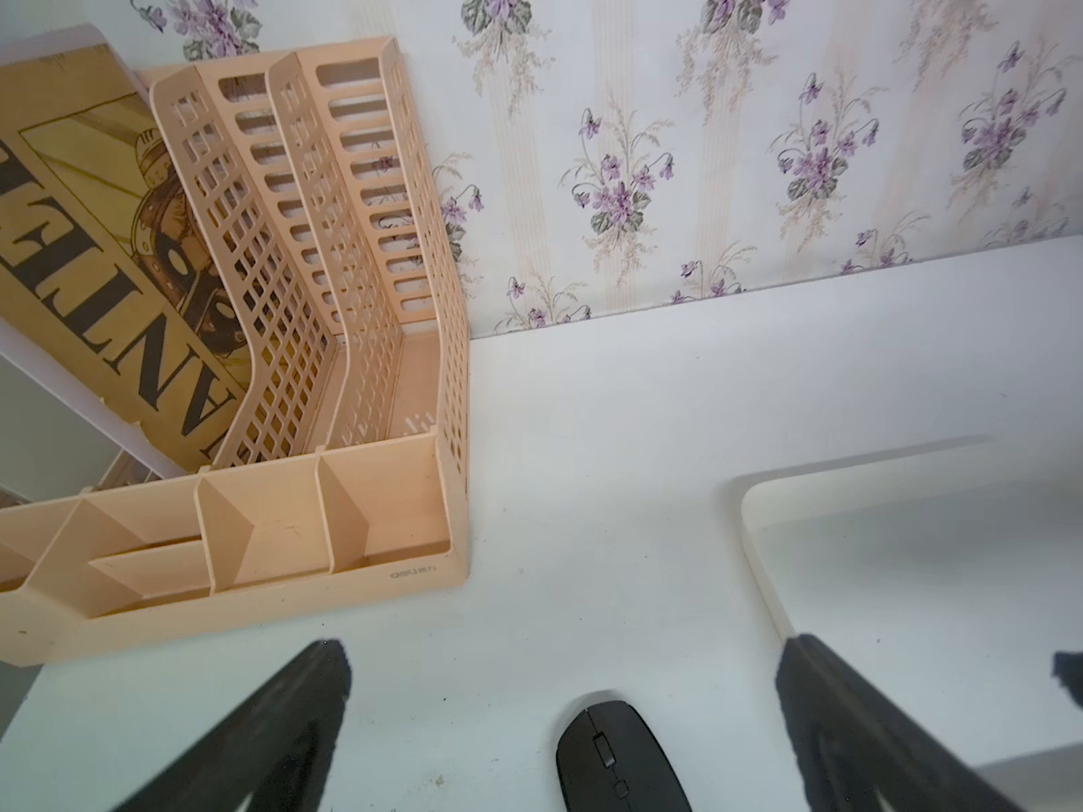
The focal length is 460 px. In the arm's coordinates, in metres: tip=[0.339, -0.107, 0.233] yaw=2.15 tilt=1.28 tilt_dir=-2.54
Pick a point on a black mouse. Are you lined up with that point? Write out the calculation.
Black mouse: pixel (615, 771)
Going straight down, the gripper lands at: (598, 811)
Offset right in the image ≈ 0.010 m
Offset up in the image ≈ 0.014 m
Image right, in the arm's axes = (cos(yaw), sin(yaw)) = (cos(2.15), sin(2.15)) = (-0.547, 0.837)
Image up, in the arm's axes = (-sin(yaw), cos(yaw)) = (-0.837, -0.547)
Move = offset right × image right + offset up × image up = 0.010 × (-0.547, 0.837) + 0.014 × (-0.837, -0.547) = (-0.017, 0.001) m
Goal = tip + move = (0.339, -0.107) + (-0.017, 0.001) = (0.322, -0.106) m
Length of the move = √((-0.017)² + 0.001²) = 0.017 m
Lined up (within 0.02 m)? 0.017 < 0.02, so yes
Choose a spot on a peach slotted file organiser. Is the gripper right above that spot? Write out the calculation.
Peach slotted file organiser: pixel (326, 517)
Going straight down, the gripper lands at: (598, 811)
Offset right in the image ≈ -0.173 m
Offset up in the image ≈ 0.139 m
Image right, in the arm's axes = (cos(yaw), sin(yaw)) = (cos(2.15), sin(2.15)) = (-0.547, 0.837)
Image up, in the arm's axes = (-sin(yaw), cos(yaw)) = (-0.837, -0.547)
Move = offset right × image right + offset up × image up = -0.173 × (-0.547, 0.837) + 0.139 × (-0.837, -0.547) = (-0.022, -0.221) m
Goal = tip + move = (0.339, -0.107) + (-0.022, -0.221) = (0.317, -0.328) m
Length of the move = √((-0.022)² + (-0.221)²) = 0.222 m
Lined up (within 0.02 m)? 0.222 ≥ 0.02, so no
